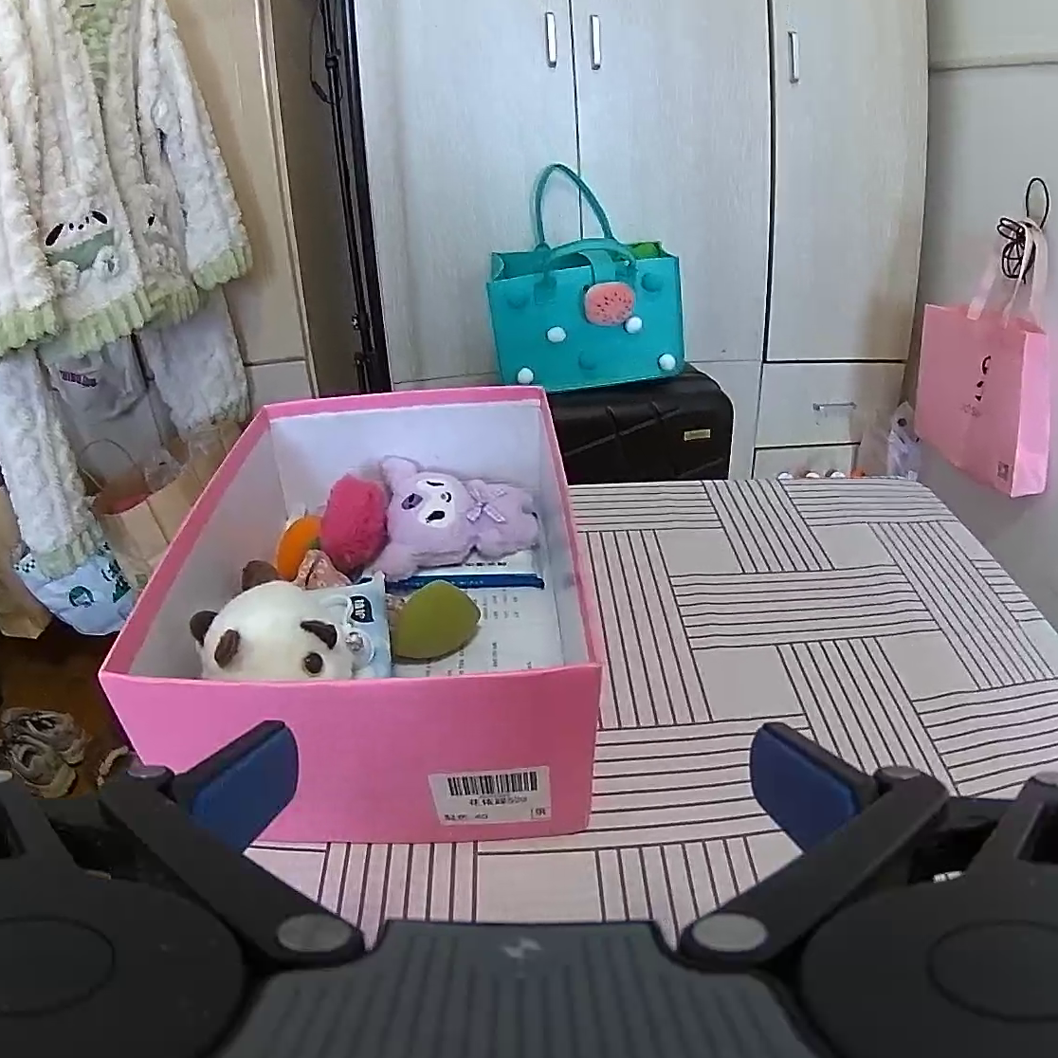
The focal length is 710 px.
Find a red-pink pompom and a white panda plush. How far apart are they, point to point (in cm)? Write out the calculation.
Red-pink pompom: pixel (353, 520), depth ≈ 44.7 cm
White panda plush: pixel (272, 644), depth ≈ 29.7 cm
Gap across the image ≈ 6.3 cm
Depth gap = 44.7 - 29.7 = 15.0 cm
Straight-line distance = sqrt(gap across the image^2 + depth gap^2) = sqrt(6.3^2 + 15.0^2) = 16.3 cm
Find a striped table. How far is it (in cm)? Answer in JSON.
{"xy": [846, 625], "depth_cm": 42.7}
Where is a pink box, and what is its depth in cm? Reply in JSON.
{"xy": [362, 738], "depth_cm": 26.4}
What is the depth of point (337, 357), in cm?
140.0
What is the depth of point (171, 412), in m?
1.207
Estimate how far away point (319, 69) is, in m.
1.125
